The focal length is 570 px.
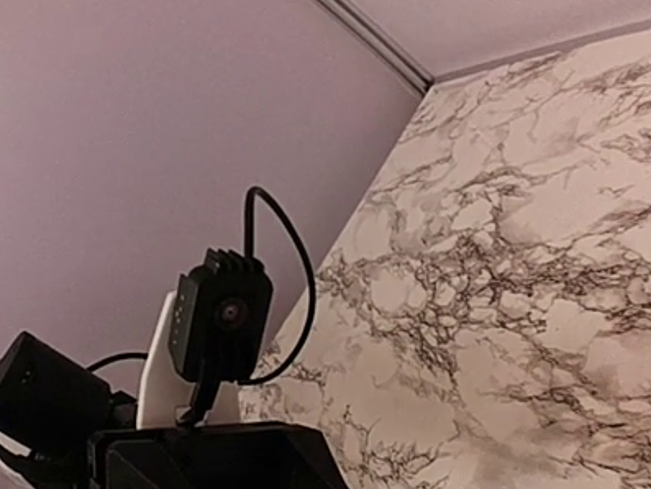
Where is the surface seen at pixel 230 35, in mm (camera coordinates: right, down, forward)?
(-139, -315, 804)

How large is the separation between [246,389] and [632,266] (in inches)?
20.74

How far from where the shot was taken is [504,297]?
0.47 metres

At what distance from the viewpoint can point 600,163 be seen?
46.6cm

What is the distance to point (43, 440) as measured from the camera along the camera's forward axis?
26.0 cm

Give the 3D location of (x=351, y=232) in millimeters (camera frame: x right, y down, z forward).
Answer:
(36, -17, 786)

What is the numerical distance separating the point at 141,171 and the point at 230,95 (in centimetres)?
17.2

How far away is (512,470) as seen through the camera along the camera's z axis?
0.36m

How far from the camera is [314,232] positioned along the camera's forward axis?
0.86 metres

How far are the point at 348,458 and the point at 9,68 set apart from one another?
660 millimetres

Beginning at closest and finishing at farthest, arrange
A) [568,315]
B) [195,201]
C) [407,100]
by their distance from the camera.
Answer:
[568,315], [195,201], [407,100]

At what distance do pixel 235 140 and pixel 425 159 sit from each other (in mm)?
277

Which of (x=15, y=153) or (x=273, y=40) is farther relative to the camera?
(x=273, y=40)

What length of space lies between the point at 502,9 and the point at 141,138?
0.52 m

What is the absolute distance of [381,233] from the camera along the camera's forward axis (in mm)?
717

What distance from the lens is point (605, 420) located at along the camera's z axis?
323 mm

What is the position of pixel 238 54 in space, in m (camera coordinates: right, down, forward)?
(-0.127, -0.285, 0.810)

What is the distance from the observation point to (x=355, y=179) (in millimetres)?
891

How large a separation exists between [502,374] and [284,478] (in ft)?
0.79

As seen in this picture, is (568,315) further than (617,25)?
No

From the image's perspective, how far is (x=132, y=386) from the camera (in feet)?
2.46

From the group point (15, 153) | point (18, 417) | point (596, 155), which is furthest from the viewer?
point (15, 153)

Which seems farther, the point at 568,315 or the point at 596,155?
the point at 596,155
